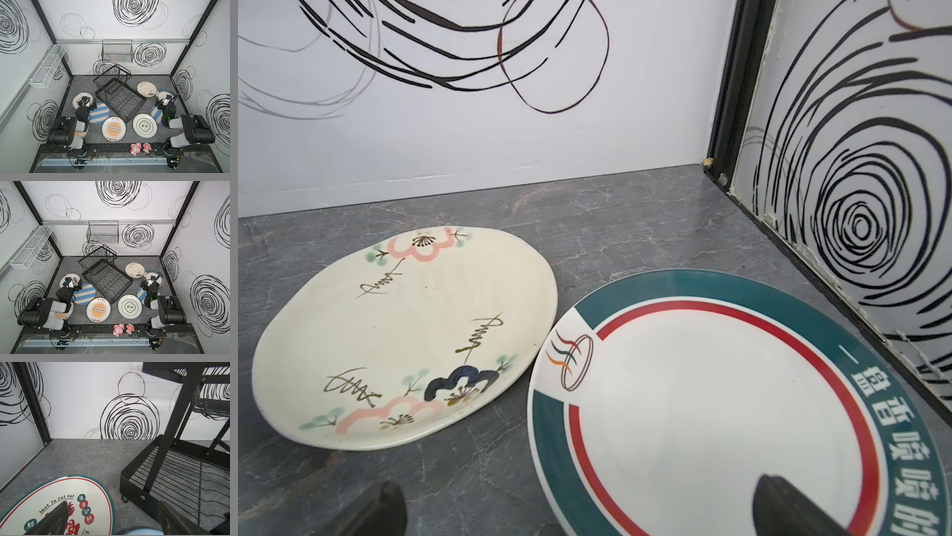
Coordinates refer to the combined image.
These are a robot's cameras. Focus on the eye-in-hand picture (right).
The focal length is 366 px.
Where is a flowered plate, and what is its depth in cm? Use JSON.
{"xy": [405, 347], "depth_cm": 24.9}
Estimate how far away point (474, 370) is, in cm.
22.9
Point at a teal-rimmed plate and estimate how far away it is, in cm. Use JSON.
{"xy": [687, 415], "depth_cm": 20.3}
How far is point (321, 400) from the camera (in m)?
0.21
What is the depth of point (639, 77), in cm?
42.9
